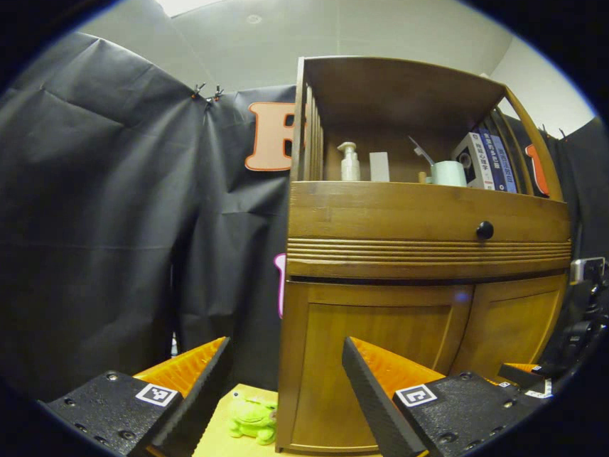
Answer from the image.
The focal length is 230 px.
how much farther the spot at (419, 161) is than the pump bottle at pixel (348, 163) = 92 mm
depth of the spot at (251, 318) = 696 mm
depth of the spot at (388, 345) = 263 mm
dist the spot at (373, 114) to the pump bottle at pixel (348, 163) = 275 mm
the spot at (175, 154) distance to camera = 638 mm
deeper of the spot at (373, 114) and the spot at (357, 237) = the spot at (373, 114)
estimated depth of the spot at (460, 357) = 235 mm
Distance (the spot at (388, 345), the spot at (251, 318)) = 548 mm
